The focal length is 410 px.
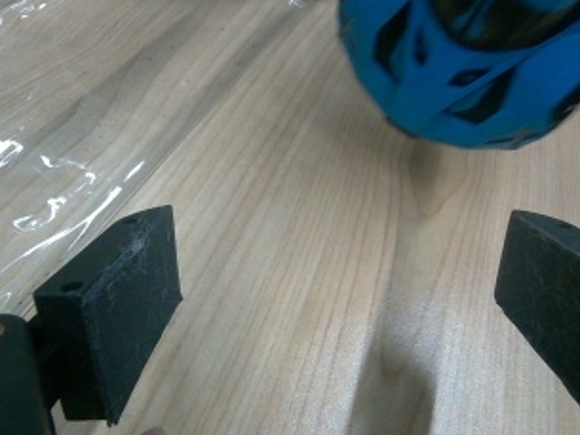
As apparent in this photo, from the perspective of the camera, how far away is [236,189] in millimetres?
139

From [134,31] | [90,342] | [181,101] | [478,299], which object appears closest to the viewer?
[90,342]

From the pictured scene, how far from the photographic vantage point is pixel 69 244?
0.119 metres

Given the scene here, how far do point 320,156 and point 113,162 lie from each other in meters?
0.072

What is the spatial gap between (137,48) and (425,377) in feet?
0.539

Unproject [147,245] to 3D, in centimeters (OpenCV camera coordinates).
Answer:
(-2.7, 0.5, 7.8)

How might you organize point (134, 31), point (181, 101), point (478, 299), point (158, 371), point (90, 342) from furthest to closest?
point (134, 31) > point (181, 101) > point (478, 299) > point (158, 371) > point (90, 342)

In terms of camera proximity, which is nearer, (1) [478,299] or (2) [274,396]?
(2) [274,396]

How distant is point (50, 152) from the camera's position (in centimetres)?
13.6

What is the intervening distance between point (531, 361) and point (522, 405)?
14 mm

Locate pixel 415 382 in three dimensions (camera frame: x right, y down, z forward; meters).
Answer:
(0.034, 0.045, 0.110)

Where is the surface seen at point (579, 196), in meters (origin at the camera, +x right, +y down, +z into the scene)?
(0.116, -0.008, 0.162)

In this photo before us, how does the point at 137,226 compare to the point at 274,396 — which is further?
the point at 274,396

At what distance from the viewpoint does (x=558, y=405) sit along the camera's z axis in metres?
0.112

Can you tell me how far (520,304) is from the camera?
0.280 ft

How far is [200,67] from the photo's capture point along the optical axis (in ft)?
0.567

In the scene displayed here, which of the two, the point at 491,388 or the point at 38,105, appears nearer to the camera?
the point at 491,388

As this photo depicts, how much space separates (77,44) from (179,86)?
4.7cm

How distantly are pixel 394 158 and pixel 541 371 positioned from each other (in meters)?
0.086

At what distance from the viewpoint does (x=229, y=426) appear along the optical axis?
0.321 ft

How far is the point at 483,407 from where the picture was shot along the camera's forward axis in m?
0.109

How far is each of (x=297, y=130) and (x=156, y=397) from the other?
4.10 inches

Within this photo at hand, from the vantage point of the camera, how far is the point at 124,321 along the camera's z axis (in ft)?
0.230
